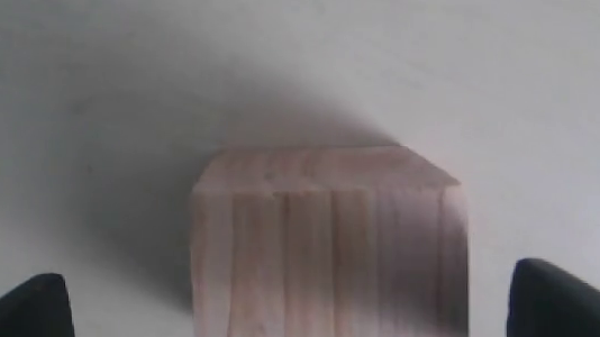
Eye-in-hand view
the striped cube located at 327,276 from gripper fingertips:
0.4 inches.
